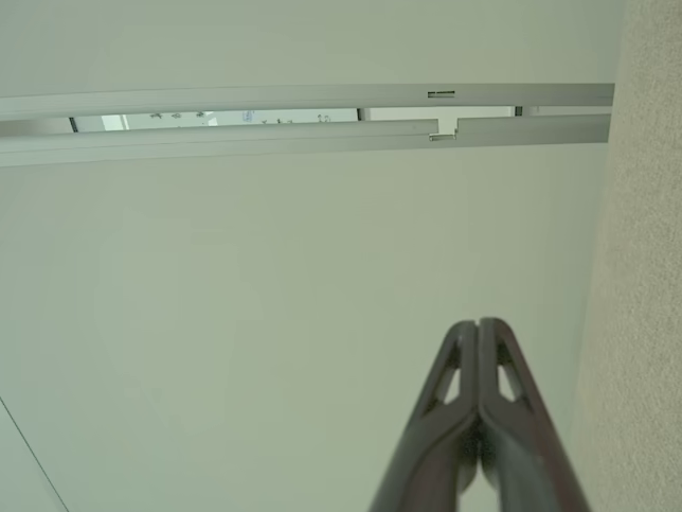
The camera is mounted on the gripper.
[request] I want to know how far point (555, 357) is from point (360, 184). I need it in cm. Format: JSON
[reply] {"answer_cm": 43.1}
[request] I want to know how far point (292, 81) is from point (163, 106). I need it in cm. Format: JSON
[reply] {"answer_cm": 15.9}
[request] I want to know how far point (263, 54) is from point (476, 124). I need it in cm. Format: JSON
[reply] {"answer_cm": 27.3}
[request] Which has the larger depth value, point (292, 81) or point (555, 357)? Format: JSON
[reply] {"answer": "point (555, 357)"}
[request] Estimate the camera's range to point (163, 106). I need it in cm. Format: JSON
[reply] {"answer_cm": 70.5}
[request] What's the range from the camera to point (261, 288), in cm? Format: JSON
[reply] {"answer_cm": 81.6}
